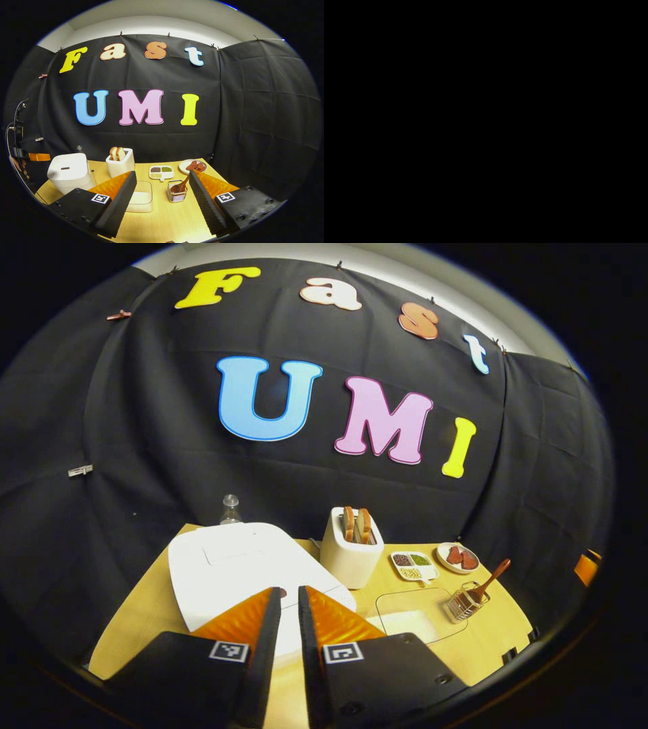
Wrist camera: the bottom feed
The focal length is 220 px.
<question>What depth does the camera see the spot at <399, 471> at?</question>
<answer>77.4 centimetres</answer>
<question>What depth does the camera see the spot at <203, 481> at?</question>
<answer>61.4 centimetres</answer>
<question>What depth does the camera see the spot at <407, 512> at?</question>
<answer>83.7 centimetres</answer>
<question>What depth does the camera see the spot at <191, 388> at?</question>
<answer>52.1 centimetres</answer>
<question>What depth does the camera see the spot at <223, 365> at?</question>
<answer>51.9 centimetres</answer>
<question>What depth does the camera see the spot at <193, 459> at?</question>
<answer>58.4 centimetres</answer>
